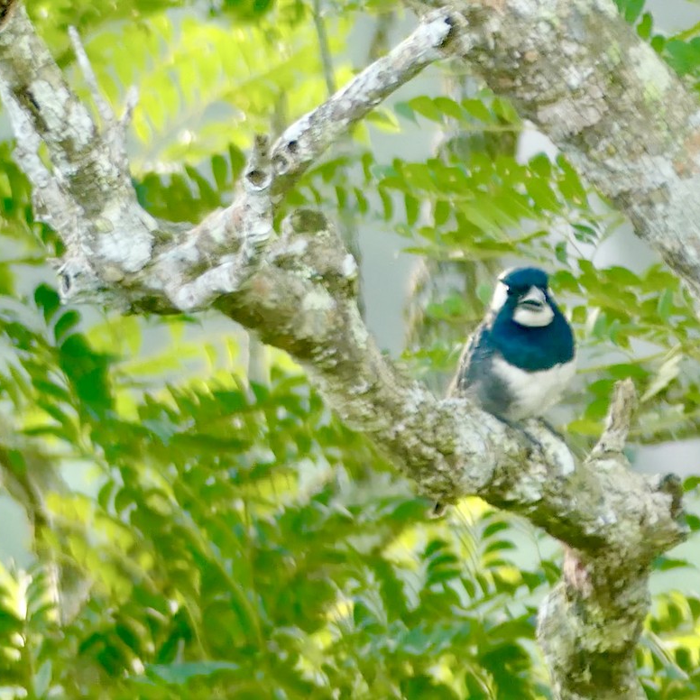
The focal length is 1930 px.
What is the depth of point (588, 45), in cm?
102.3
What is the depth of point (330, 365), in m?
0.898
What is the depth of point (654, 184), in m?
1.035
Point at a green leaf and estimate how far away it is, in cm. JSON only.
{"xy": [187, 670], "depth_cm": 104.7}
